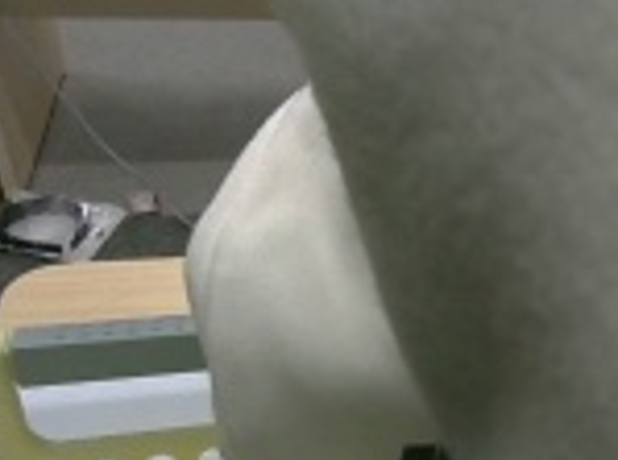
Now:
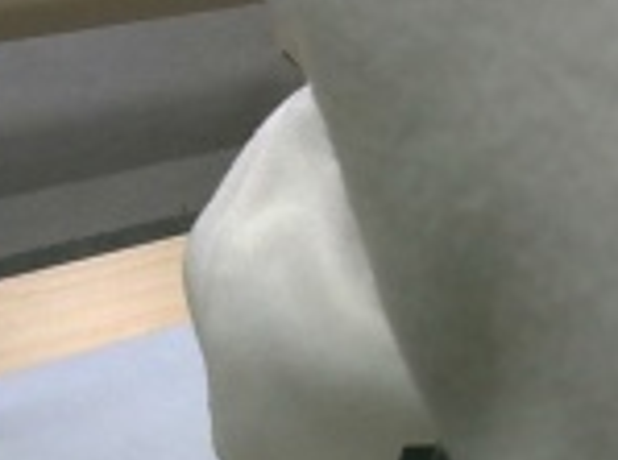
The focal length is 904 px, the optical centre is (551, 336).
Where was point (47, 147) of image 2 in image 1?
hidden
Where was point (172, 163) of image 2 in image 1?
hidden
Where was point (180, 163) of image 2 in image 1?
hidden
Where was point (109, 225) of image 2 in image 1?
hidden
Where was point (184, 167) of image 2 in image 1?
hidden
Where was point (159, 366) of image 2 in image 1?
out of view
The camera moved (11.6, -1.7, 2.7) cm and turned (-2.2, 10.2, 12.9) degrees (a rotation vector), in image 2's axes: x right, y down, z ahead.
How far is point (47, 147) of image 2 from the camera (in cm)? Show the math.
In image 1: hidden, so can't triangulate
Depth ≈ 183.9 cm
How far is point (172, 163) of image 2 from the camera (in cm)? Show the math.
In image 1: hidden, so can't triangulate
Depth ≈ 182.2 cm
